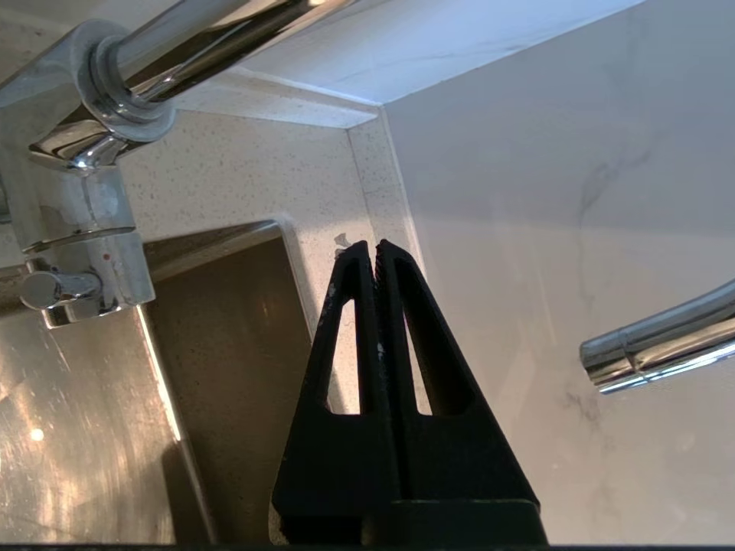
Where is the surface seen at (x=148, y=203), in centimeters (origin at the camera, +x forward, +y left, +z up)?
(29.7, 13.5, 4.4)

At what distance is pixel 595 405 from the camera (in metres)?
0.554

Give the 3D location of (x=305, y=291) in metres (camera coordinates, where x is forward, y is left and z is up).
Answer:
(0.452, 0.058, -0.015)

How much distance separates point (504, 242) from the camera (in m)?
0.548

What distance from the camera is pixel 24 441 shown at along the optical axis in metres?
0.405

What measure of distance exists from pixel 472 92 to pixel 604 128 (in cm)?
13.0

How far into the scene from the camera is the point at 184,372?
1.675 feet

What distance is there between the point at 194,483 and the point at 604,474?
45.4 centimetres

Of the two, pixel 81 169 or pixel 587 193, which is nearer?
pixel 81 169

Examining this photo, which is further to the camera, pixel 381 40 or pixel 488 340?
pixel 488 340

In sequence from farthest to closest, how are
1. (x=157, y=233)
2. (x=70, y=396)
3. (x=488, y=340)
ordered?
(x=488, y=340) → (x=70, y=396) → (x=157, y=233)

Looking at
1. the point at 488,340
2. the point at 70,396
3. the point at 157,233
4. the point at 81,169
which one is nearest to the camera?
the point at 81,169

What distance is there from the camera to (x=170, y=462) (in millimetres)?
520

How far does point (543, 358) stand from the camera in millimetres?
562

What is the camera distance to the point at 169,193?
31.7 cm

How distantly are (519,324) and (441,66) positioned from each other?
0.282 metres

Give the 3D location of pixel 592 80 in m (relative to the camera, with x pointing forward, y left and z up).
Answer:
(0.486, -0.209, 0.183)

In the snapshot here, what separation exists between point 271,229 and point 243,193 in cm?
5.4

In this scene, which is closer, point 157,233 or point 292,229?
point 157,233

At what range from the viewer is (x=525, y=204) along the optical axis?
0.532 meters

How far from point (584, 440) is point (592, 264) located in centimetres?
19.8

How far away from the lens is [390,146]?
56.5 cm

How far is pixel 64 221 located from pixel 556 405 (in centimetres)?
53.0
